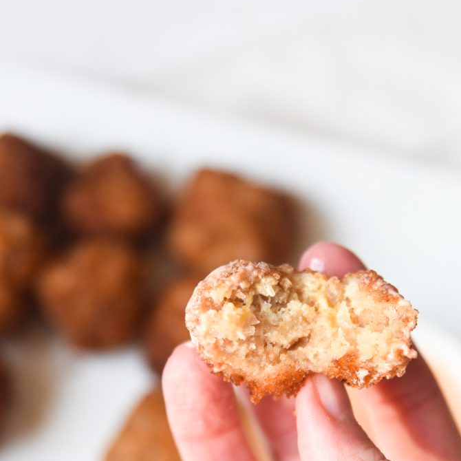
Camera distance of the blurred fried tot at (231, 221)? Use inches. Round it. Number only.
14

